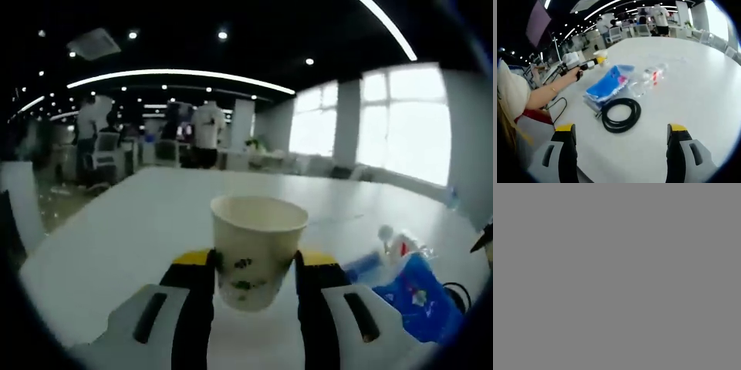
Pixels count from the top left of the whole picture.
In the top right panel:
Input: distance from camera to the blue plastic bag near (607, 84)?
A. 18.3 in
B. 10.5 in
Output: B
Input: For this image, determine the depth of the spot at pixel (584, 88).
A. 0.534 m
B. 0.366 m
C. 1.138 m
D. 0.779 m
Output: B
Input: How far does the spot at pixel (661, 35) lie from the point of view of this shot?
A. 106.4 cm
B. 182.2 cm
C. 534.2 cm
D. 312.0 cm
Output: B
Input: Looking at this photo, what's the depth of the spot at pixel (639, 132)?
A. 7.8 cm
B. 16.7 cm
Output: B
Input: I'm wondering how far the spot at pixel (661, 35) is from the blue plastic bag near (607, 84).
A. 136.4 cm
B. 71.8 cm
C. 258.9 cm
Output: C
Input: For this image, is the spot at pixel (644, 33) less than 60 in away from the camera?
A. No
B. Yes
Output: A
